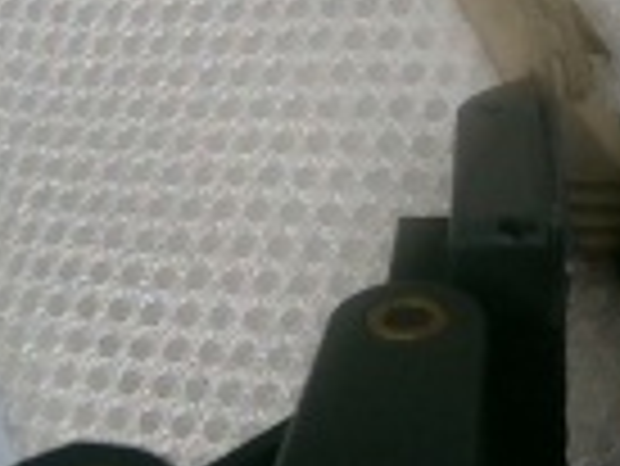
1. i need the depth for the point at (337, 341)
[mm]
Somewhere near 71 millimetres.
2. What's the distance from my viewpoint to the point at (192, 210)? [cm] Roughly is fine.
Depth: 12 centimetres.
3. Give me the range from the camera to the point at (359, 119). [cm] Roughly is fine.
Roughly 11 centimetres from the viewpoint.
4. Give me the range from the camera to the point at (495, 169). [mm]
The point at (495, 169) sits about 85 millimetres away.
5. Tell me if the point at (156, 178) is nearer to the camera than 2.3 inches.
nope
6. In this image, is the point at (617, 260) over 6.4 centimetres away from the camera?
yep
